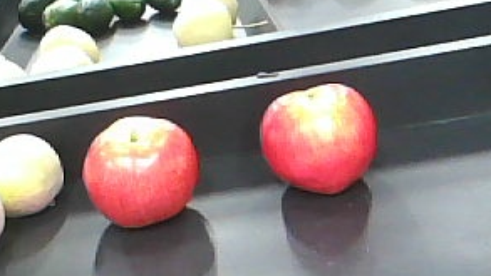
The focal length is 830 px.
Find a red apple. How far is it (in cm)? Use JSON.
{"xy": [141, 164], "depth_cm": 67.6}
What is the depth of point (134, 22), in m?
1.314
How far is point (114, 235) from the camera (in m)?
0.717
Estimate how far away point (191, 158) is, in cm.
70.4
